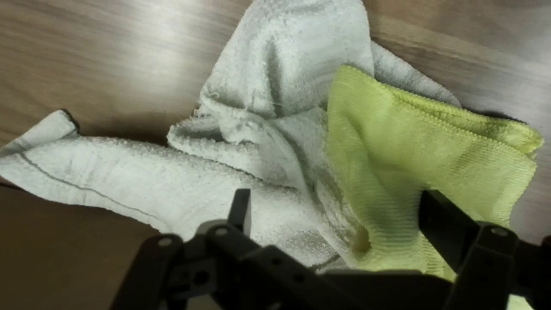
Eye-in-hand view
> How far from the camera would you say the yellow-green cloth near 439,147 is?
18.6 cm
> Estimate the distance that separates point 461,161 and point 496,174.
2.6 cm
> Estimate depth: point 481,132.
19.4 cm
